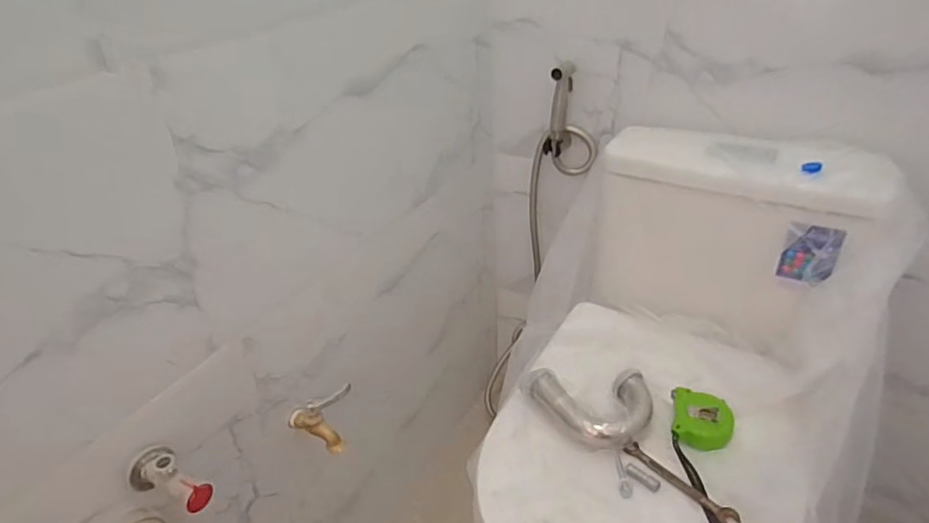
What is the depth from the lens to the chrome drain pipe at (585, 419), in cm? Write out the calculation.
Edge pixels: (531, 398), (652, 399)
Physical span parallel to the image plane ≈ 14.6 cm
Span in the image = √((652 - 531)² + (399 - 398)²) = 121 px
Focal length ≈ 570 px
Depth = focal length × physical span / span in the image = 570 × 14.6 / 121 = 68.8 cm
